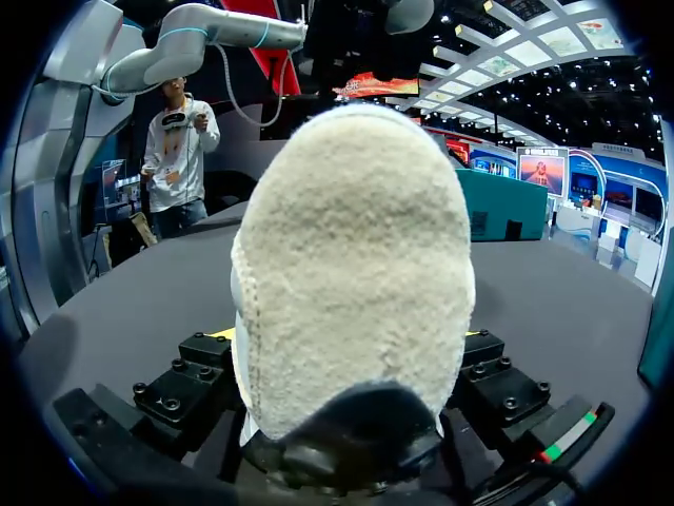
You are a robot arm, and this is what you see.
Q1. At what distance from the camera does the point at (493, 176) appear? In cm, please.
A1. 35.1 cm

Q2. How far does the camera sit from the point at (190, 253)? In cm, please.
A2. 30.6 cm

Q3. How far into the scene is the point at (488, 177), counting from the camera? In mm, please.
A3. 351 mm

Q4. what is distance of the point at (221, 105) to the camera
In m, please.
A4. 2.156 m

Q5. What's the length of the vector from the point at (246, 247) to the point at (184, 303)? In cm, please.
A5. 19.1 cm

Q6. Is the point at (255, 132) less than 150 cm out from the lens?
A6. no

